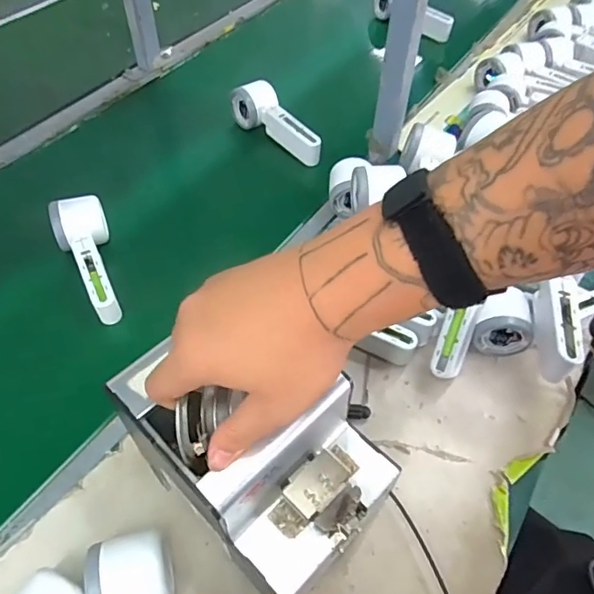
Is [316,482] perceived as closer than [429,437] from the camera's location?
Yes

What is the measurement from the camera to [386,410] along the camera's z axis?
0.502m

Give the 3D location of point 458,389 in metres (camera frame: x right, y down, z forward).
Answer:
(0.163, 0.093, 0.519)

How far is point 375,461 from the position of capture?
38.6 centimetres

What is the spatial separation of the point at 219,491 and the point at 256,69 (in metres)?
1.229

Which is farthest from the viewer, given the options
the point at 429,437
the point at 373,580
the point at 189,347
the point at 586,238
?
the point at 429,437

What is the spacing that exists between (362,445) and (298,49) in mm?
1214

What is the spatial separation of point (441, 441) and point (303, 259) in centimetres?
30.0

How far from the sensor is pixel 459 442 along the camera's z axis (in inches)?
18.88

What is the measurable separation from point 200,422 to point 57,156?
76.7 centimetres

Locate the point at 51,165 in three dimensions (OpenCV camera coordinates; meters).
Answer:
(-0.431, -0.231, 0.902)

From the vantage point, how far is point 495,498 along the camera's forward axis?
43.9 centimetres

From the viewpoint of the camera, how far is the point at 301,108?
118.1 centimetres

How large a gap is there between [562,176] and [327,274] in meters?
0.105

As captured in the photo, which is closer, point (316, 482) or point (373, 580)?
point (316, 482)

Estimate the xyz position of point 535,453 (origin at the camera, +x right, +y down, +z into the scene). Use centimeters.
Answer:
(21.9, 14.5, 47.2)

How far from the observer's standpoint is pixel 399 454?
1.540 ft

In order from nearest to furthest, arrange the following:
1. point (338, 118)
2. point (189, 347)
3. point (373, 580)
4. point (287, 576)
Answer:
point (189, 347), point (287, 576), point (373, 580), point (338, 118)

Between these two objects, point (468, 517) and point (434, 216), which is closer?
point (434, 216)

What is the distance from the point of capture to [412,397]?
0.511 m

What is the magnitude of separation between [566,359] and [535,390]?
77mm

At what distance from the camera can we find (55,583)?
0.360m

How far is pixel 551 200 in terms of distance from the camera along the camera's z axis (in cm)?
20.0
